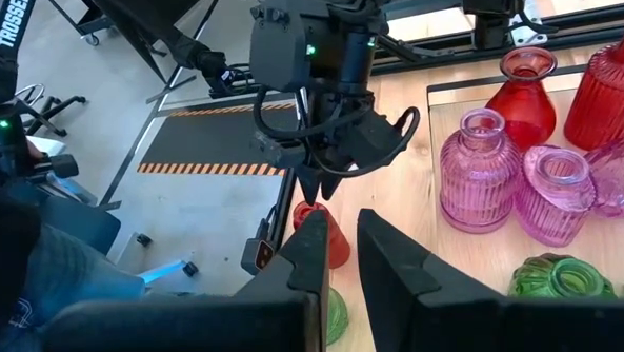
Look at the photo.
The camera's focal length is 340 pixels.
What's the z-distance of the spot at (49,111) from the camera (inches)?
It's about 107.9in away.

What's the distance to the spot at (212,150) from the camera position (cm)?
199.8cm, roughly.

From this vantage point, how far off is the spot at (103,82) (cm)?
The camera is 295.6cm from the spot at (103,82).

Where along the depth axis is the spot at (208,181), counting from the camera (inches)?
Its depth is about 73.0in.

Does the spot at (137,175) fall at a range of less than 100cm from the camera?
No

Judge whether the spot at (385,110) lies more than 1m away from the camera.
No

